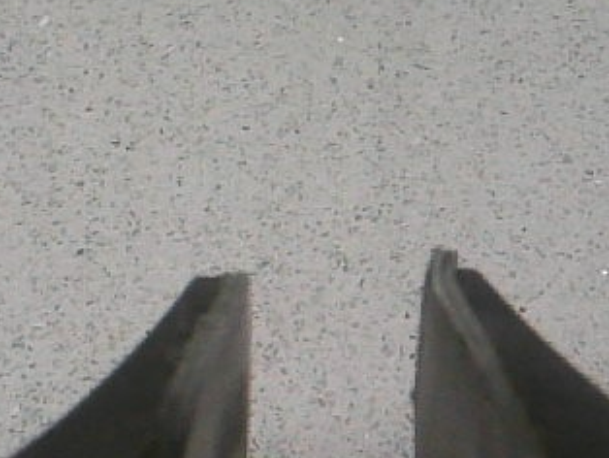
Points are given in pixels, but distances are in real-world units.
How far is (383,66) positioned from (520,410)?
1.064 ft

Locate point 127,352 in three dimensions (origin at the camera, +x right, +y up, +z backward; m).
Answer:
(-0.061, -0.042, -0.337)

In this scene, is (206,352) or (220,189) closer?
(206,352)

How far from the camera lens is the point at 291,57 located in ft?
1.310

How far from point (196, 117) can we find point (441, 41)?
110mm

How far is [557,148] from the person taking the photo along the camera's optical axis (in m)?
0.374

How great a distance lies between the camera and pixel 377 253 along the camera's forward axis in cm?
35.3

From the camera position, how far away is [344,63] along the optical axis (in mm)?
397

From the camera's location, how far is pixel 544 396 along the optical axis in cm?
8.4

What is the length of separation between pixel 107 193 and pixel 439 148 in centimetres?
13.0

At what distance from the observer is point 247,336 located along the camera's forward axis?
119 millimetres

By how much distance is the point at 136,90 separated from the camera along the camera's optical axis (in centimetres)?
39.1

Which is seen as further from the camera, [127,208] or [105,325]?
[127,208]

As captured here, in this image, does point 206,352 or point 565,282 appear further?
point 565,282

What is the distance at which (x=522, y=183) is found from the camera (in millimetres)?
366

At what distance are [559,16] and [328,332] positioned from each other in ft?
0.588

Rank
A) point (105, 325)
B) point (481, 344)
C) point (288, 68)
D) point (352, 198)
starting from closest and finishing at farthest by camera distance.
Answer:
1. point (481, 344)
2. point (105, 325)
3. point (352, 198)
4. point (288, 68)

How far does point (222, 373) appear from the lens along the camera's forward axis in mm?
103

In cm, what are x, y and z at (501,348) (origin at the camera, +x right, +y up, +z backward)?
(1.9, -1.1, -9.3)

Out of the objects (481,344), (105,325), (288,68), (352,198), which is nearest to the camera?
(481,344)

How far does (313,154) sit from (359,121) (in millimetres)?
25

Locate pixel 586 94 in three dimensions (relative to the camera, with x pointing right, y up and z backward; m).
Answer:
(0.117, 0.055, -0.387)

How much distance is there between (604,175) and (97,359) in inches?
7.88
